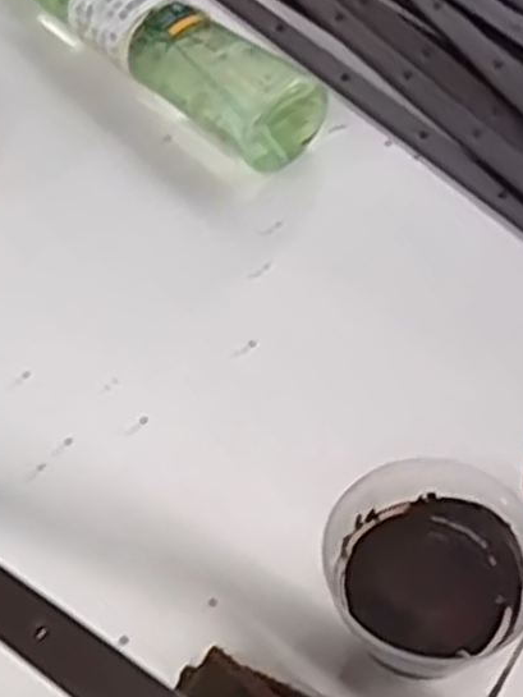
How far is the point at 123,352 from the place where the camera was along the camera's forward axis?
0.393m

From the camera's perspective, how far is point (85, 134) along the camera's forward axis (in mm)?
478

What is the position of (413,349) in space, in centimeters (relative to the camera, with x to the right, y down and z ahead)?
(6.1, 0.1, 38.6)

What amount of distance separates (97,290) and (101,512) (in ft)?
0.352

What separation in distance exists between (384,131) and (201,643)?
0.267 meters

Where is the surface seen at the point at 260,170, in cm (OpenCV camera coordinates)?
(-0.1, -8.2, 45.6)

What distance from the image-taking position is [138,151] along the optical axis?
47.1cm

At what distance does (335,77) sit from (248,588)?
10.94 inches

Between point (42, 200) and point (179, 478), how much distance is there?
167 millimetres

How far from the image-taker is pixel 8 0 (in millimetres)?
542

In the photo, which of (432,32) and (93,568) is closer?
(93,568)

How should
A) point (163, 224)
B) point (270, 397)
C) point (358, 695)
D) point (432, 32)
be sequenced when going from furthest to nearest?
point (432, 32), point (163, 224), point (270, 397), point (358, 695)

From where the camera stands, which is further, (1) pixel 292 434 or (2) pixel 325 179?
(2) pixel 325 179

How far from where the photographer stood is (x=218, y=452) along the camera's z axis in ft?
1.193

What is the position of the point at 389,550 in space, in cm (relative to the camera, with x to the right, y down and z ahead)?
(4.2, 6.6, 31.1)

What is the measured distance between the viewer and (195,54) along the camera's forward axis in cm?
45.2

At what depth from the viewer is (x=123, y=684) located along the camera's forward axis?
215mm

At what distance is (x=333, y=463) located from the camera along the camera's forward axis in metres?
0.357

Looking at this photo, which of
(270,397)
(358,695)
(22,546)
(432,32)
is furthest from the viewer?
(432,32)

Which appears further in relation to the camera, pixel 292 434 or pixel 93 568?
pixel 292 434

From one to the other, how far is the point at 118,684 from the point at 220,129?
30.0 cm

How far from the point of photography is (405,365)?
0.382 meters

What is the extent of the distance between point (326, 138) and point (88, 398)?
179 millimetres
